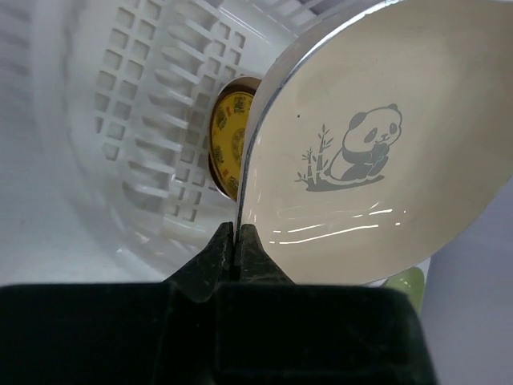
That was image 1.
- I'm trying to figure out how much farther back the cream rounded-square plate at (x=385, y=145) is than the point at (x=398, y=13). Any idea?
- 50 millimeters
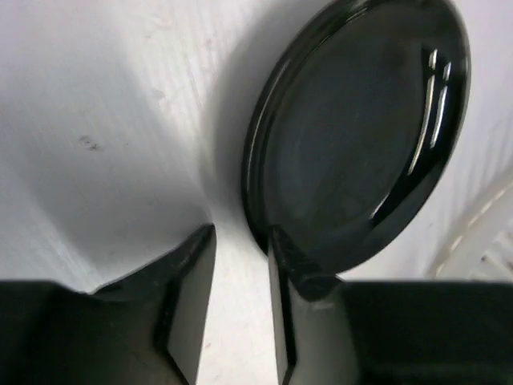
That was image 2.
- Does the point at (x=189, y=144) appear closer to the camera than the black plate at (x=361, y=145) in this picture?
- yes
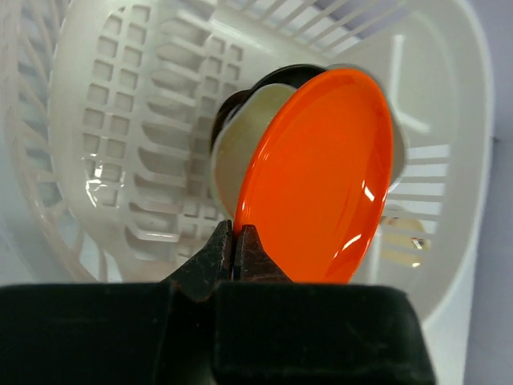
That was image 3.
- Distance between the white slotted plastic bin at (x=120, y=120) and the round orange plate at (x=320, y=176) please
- 191 millimeters
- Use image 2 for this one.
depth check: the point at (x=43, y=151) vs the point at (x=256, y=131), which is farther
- the point at (x=256, y=131)
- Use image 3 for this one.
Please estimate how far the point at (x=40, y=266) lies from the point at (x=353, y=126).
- 263 millimeters
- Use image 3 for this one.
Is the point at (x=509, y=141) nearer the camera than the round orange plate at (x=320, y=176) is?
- no
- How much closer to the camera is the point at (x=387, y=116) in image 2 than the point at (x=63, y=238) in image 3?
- 96 millimeters
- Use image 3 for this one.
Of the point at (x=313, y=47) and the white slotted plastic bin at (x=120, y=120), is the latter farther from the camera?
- no
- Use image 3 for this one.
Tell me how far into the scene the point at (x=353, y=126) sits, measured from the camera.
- 193 millimeters
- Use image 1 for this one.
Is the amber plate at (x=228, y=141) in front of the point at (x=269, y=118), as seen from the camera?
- no
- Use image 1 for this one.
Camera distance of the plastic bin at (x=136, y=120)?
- 326 millimeters
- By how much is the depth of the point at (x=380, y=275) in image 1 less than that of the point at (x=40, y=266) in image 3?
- 62 millimeters
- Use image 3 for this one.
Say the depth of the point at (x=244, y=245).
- 111 millimeters
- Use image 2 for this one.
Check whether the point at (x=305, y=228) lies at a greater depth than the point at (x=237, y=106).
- yes
